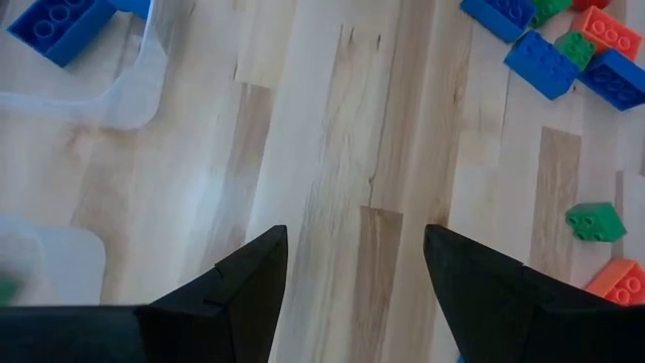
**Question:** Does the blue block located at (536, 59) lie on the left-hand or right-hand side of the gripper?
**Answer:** right

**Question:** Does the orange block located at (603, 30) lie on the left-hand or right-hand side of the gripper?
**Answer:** right

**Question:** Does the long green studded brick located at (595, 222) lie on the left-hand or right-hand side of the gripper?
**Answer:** right

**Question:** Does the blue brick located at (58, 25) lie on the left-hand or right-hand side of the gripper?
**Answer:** left

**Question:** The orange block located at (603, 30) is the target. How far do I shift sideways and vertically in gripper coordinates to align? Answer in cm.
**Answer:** 26.8 centimeters to the right; 9.0 centimeters up

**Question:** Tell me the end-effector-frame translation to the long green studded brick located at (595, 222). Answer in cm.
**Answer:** 23.3 centimeters to the right; 7.6 centimeters down; 16.7 centimeters forward

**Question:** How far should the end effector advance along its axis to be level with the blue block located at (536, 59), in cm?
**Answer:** ~23.6 centimeters

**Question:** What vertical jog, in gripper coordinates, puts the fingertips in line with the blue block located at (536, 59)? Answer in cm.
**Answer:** 6.2 centimeters up

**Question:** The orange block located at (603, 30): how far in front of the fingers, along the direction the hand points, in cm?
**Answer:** ~26.3 centimeters

